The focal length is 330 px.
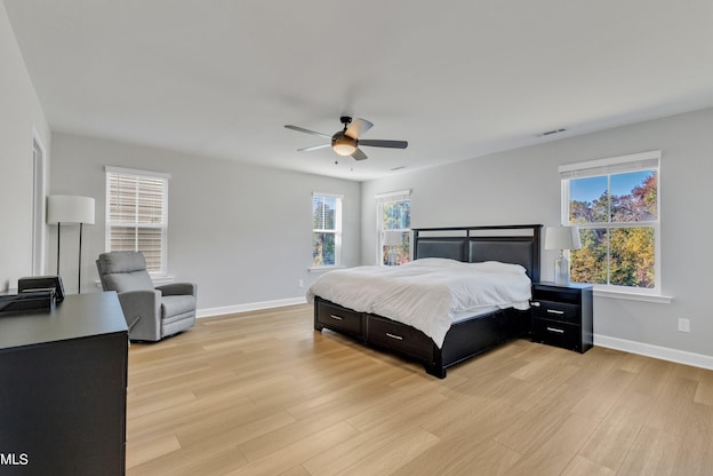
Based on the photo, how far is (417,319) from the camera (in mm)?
2984

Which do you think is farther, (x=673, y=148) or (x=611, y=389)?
(x=673, y=148)

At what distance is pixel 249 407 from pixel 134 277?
2628 mm

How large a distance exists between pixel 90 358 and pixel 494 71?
9.62ft

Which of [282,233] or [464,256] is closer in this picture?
[464,256]

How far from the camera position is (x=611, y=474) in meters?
1.70

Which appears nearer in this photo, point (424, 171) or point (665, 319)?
point (665, 319)

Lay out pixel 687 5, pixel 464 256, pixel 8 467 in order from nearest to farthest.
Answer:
pixel 8 467 → pixel 687 5 → pixel 464 256

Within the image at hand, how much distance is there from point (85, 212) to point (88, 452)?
3.49m

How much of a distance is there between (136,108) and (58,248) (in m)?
1.91

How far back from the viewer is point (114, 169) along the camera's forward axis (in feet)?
14.2

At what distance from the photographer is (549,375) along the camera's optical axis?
9.60 ft

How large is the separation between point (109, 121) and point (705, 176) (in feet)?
20.3

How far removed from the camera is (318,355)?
135 inches

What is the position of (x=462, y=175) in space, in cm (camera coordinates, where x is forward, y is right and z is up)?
(529, 171, 101)

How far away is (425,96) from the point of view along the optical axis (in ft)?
9.66

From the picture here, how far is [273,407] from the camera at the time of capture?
7.72 ft

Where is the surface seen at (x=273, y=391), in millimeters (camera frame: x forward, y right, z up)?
(2594, -658, -1218)

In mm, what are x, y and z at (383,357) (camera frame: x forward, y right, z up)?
(3379, 277, -1233)

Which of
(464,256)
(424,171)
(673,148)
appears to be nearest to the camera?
(673,148)

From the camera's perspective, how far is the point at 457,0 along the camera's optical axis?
1763mm

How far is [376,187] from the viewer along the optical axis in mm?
6795

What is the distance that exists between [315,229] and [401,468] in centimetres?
504
